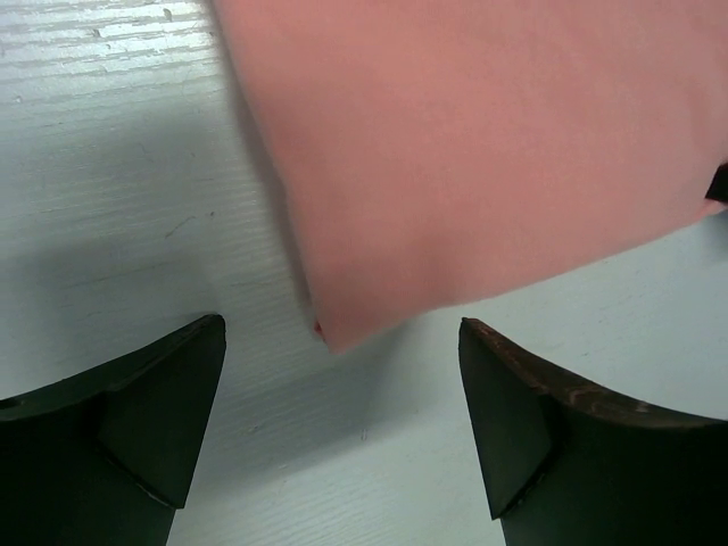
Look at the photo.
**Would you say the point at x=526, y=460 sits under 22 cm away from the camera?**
yes

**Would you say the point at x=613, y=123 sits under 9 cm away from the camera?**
no

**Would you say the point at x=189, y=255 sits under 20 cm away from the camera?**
yes

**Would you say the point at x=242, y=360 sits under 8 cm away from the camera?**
no

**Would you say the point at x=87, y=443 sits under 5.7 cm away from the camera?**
no

